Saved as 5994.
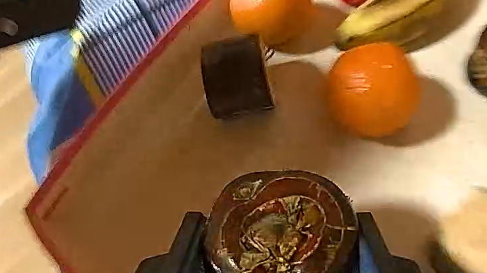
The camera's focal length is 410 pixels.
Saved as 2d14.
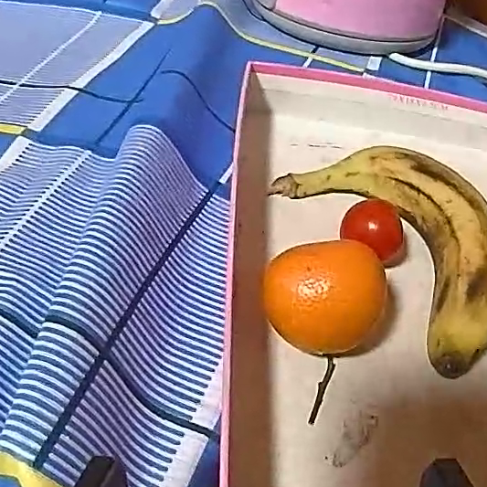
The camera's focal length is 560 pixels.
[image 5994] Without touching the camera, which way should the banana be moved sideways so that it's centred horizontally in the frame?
Left.
